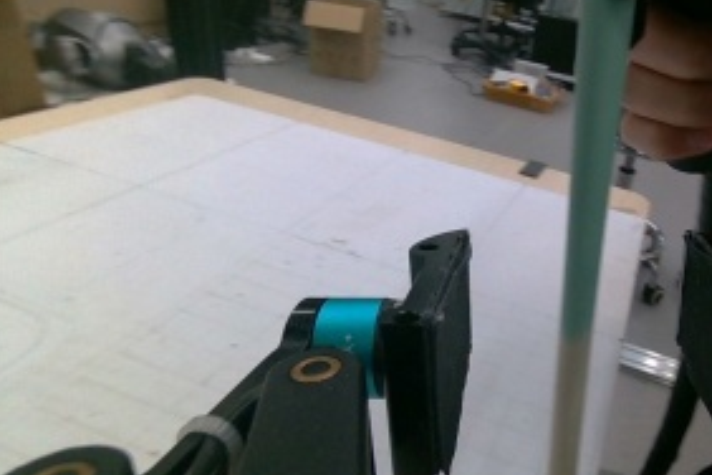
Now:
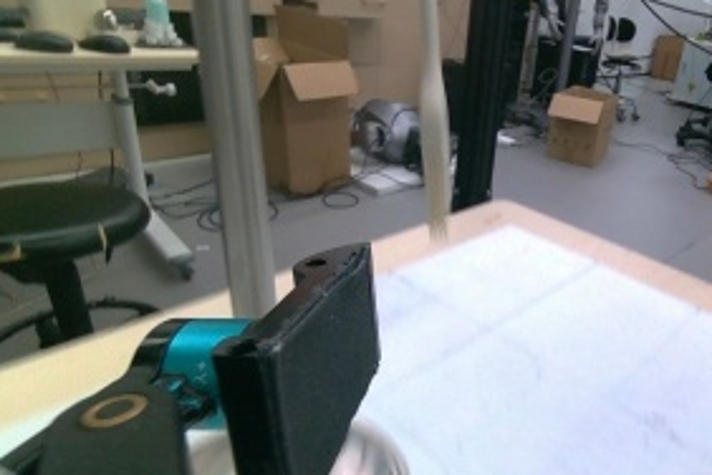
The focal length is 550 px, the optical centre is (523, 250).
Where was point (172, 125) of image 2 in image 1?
out of view
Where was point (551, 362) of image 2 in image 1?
[218, 207]
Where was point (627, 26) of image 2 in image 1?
out of view
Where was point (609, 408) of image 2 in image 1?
[282, 238]
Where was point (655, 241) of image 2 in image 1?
hidden
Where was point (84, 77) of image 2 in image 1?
out of view
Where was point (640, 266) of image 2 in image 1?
[353, 124]
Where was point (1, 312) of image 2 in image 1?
out of view
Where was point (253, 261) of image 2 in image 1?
out of view
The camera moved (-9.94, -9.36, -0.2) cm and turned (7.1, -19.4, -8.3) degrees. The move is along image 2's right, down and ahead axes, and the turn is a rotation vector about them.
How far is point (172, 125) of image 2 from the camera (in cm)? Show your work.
Same point in image 1: out of view, so can't triangulate
Estimated depth ~ 231.5 cm
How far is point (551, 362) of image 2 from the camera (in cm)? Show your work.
Same point in image 1: (218, 207)
Lens distortion: small
With the camera's turn undone = (218, 207) rotated by (-7.1, 19.4, 8.3) degrees = (434, 251)
Disparity in x = 434 - 551 = -117 px
Pixels from centre = 434 - 523 = -89 px
Depth = (focal length * move right - pixels from centre * move ahead) / disparity = (550 * (-9.94) - (-89) * (-0.2)) / (-117) = (-5467 - 17.8) / (-117) = -5484.8 / (-117) = 46.9 cm
